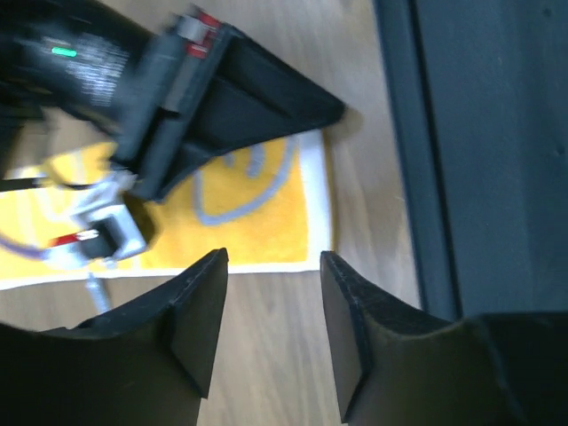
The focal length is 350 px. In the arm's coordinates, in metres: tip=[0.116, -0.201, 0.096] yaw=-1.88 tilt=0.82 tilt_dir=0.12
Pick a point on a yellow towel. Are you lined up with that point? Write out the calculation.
Yellow towel: at (257, 203)
Where the gripper would land if it went straight down: (333, 221)
Gap right in the picture ≈ -0.058 m
Gap up in the picture ≈ 0.010 m
Picture right, in the arm's axes = (cos(yaw), sin(yaw)) = (cos(-1.88), sin(-1.88)) = (-0.304, -0.953)
Picture up, in the arm's axes = (-sin(yaw), cos(yaw)) = (0.953, -0.304)
Move = gap right × picture right + gap up × picture up = -0.058 × (-0.304, -0.953) + 0.010 × (0.953, -0.304) = (0.027, 0.052) m
Goal = tip + move = (0.116, -0.201) + (0.027, 0.052) = (0.143, -0.149) m
Length of the move = √(0.027² + 0.052²) = 0.059 m
Lined up (within 0.02 m)? 0.059 ≥ 0.02, so no
